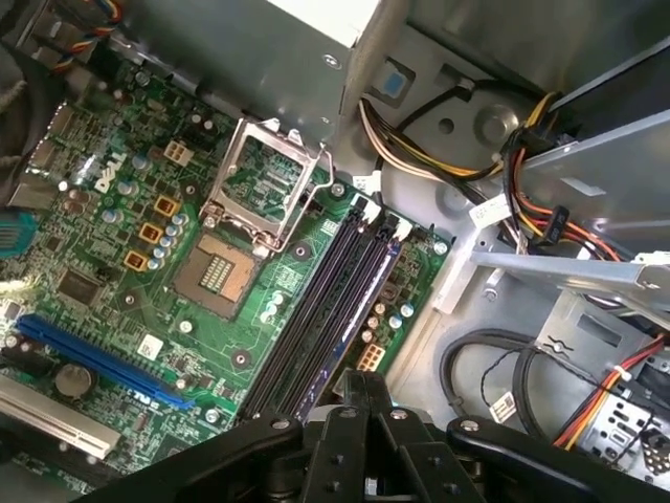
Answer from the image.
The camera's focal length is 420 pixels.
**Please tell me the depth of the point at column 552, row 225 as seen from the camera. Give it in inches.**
about 9.1 inches

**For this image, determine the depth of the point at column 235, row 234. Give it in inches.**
about 9.7 inches

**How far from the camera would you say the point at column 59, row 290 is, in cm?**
about 24.2 centimeters

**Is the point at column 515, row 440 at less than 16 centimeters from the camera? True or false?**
true

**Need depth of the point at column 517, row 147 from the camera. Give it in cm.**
about 20.8 centimeters

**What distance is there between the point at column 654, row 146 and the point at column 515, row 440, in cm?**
about 11.5 centimeters

